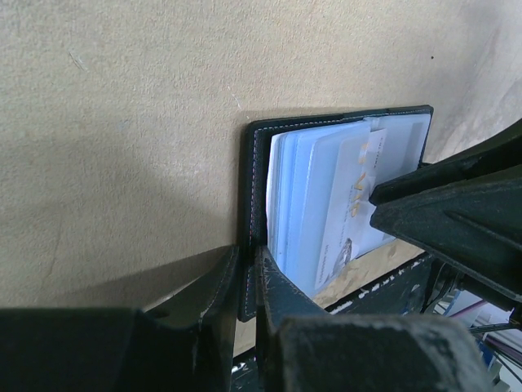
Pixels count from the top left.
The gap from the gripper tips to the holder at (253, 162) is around four centimetres.
